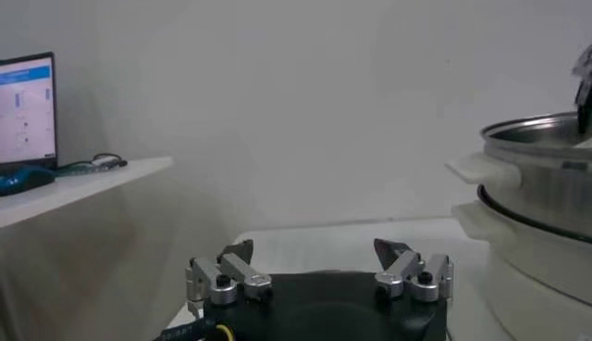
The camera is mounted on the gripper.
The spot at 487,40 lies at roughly 57.2 centimetres from the camera.
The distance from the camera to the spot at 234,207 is 73.4 centimetres.
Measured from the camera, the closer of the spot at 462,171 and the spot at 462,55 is the spot at 462,171.
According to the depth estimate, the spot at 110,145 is 74.8 centimetres from the camera.
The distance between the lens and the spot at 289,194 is 70.5 centimetres.
